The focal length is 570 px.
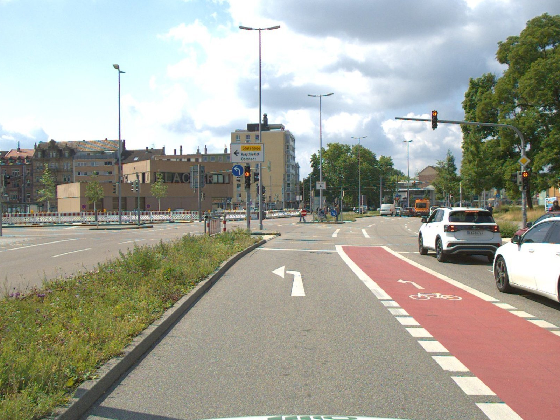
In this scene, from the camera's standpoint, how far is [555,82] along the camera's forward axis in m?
53.4

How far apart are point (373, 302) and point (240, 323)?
9.00 feet

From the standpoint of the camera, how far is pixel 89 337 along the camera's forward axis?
525cm

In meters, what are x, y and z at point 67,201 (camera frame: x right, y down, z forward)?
(-27.21, -1.09, 72.45)

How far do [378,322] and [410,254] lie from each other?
11550 millimetres

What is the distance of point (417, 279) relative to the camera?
40.0ft

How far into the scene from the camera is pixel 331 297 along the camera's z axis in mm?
9686

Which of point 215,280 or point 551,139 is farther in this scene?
point 551,139

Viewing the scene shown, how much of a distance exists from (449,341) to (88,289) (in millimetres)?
4608

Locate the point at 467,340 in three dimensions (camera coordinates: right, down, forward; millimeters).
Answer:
(2197, 1454, 6628)

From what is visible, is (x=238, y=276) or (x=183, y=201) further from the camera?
(x=183, y=201)

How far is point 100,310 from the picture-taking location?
648 centimetres

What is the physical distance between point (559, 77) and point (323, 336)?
5480 centimetres

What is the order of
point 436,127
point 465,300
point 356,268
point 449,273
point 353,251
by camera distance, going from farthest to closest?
point 436,127 → point 353,251 → point 356,268 → point 449,273 → point 465,300

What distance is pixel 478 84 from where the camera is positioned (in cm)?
6670

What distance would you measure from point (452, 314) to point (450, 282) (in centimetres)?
364

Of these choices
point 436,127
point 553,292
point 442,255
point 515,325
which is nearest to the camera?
point 515,325

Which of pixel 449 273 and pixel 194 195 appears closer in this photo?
pixel 449 273

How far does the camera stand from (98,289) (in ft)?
26.9

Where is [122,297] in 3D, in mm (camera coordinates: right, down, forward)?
(-2280, 1204, 8189)

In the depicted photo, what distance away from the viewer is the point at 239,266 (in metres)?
14.2

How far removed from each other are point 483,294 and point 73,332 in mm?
7316

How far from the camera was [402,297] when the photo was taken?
9.81 metres
